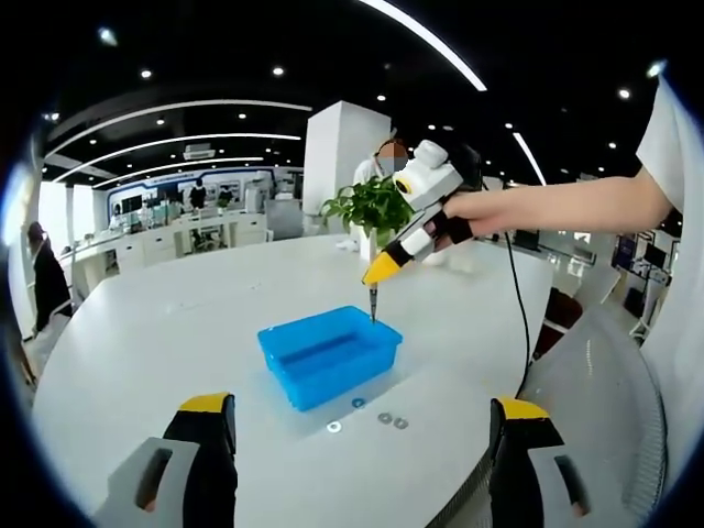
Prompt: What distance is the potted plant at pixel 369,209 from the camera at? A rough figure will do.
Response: about 74 cm

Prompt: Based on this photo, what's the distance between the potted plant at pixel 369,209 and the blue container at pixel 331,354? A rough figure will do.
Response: about 54 cm

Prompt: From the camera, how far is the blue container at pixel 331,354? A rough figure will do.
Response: about 34 cm

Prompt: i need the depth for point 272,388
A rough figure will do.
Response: about 27 cm

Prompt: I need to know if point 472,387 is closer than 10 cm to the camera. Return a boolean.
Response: false

